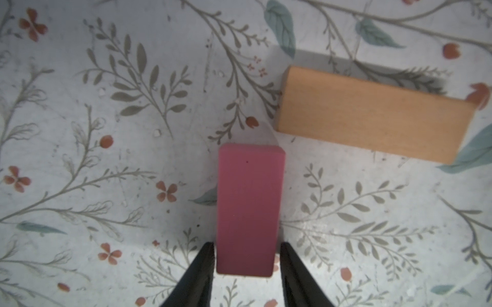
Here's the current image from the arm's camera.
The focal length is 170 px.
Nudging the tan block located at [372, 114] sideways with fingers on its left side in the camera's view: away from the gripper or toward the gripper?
away from the gripper
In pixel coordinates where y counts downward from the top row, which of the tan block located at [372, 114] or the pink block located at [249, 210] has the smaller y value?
the tan block
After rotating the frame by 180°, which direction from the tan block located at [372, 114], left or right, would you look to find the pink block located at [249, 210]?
right
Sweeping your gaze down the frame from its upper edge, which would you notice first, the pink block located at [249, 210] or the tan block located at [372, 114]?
the tan block
